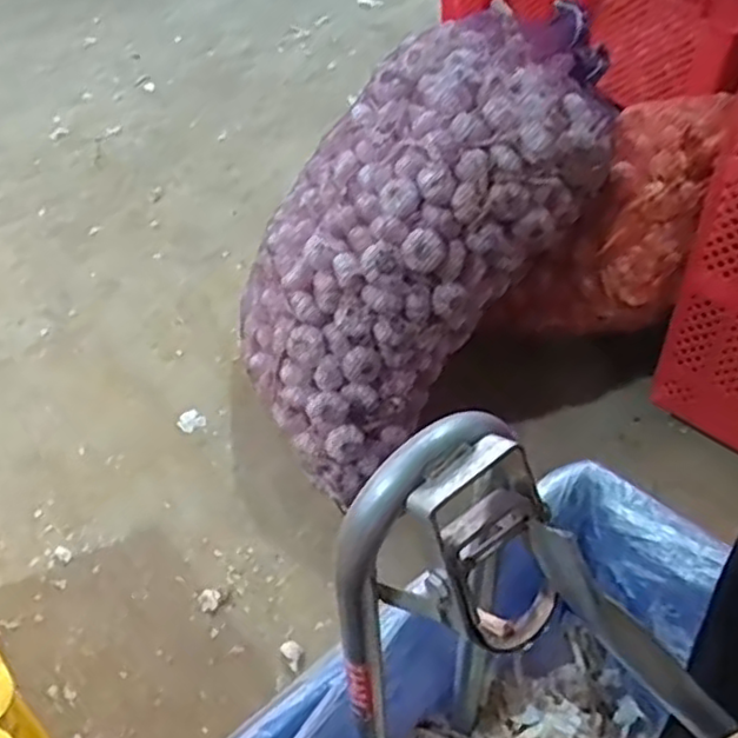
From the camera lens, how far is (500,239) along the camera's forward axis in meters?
1.060

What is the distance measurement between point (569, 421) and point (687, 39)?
0.881 m

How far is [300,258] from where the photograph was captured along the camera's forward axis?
1.129 metres

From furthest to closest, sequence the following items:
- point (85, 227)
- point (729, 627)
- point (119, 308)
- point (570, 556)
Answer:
point (85, 227) > point (119, 308) > point (729, 627) > point (570, 556)

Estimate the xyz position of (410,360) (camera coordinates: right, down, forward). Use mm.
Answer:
(58, -12, 1126)

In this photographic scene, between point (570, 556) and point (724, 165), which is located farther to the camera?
point (724, 165)

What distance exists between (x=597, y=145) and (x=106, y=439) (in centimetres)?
86.1

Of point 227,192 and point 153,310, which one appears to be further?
point 227,192

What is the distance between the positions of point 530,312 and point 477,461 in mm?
1078

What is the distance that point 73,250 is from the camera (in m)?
1.678

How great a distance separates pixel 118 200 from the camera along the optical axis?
1858 mm

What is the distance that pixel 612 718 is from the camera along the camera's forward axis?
0.863 metres

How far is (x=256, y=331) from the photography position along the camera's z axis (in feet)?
4.012

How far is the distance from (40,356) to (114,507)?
1.342 feet

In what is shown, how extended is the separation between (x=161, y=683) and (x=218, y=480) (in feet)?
1.041

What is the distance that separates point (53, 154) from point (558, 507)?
5.648 ft

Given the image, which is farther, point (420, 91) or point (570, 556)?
point (420, 91)

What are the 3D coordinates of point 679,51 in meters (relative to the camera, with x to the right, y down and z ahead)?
(0.655, -0.670, 1.683)

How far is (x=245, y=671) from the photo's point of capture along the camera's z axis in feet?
3.339

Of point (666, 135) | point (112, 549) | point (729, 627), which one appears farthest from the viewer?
point (666, 135)

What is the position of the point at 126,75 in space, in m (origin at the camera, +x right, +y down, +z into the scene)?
(-0.683, -0.826, 2.260)

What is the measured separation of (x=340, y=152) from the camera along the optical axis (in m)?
1.171

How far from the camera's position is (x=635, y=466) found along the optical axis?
1391mm
